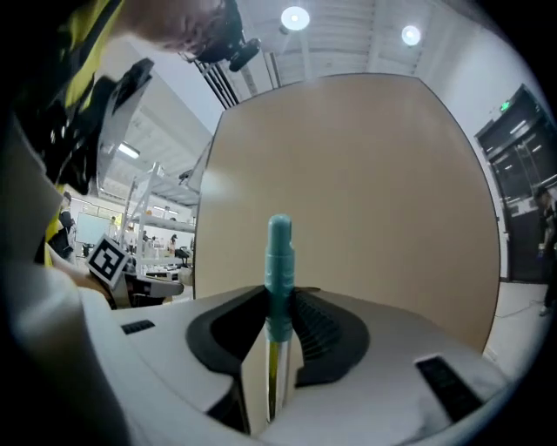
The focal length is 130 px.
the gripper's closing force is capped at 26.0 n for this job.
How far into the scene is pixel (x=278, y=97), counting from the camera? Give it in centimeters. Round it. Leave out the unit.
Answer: 38
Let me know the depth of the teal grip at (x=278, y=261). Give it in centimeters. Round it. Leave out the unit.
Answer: 9
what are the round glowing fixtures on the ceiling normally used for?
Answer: they're used to light up the room.
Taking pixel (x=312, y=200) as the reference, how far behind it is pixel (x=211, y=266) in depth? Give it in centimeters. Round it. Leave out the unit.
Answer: 6
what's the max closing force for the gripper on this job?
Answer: the closing force is capped at 26.0 n.
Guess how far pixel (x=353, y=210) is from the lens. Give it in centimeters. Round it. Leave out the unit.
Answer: 25
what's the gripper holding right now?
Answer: a slim teal pen-like object
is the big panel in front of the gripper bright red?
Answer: no, it's tan
